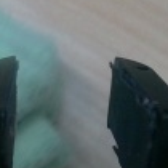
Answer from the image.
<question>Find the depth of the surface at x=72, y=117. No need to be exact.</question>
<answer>189 mm</answer>
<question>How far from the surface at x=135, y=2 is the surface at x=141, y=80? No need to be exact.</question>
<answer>149 mm</answer>
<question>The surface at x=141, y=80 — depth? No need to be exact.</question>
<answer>91 mm</answer>
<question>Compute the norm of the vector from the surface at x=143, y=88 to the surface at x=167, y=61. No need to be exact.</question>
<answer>131 mm</answer>
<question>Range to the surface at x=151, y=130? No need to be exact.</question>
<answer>79 mm</answer>
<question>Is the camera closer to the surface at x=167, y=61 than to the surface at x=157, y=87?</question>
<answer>No</answer>
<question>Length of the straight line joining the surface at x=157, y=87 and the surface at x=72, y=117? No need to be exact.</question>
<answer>104 mm</answer>
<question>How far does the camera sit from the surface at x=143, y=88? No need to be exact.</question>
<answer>87 mm</answer>
